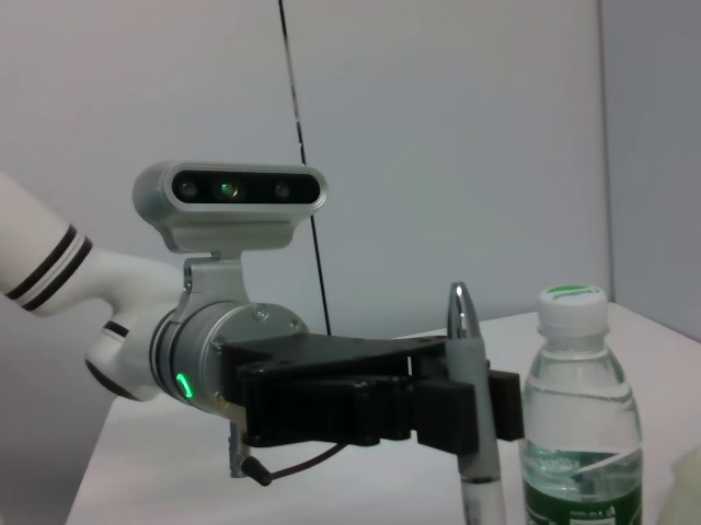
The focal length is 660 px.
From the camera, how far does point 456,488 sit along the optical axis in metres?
0.480

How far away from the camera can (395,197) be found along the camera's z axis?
776 mm

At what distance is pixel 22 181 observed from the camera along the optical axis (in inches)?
28.38

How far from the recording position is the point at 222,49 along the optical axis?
2.350 ft

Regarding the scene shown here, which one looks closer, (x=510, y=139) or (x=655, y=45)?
(x=655, y=45)

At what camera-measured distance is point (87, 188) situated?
2.402 feet

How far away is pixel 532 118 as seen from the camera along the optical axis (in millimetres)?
763

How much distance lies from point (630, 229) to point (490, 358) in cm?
22.6

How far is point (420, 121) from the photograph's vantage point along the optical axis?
755 mm

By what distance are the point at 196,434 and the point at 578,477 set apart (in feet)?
1.279

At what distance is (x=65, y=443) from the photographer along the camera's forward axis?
2.568ft

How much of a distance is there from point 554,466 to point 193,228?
208mm

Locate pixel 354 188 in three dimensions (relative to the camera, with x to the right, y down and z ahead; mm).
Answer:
(-4, -88, 771)

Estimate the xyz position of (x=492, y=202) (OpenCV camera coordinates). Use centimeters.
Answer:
(15.9, -7.2, 78.4)

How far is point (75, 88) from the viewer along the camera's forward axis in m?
0.706

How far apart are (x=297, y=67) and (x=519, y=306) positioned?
0.389 metres

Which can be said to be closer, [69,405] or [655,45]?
[655,45]

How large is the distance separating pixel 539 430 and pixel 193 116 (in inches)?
21.34

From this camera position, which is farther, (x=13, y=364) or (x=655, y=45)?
(x=13, y=364)

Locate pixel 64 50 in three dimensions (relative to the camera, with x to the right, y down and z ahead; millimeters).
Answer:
(-305, -222, 695)

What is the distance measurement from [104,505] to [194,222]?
308mm
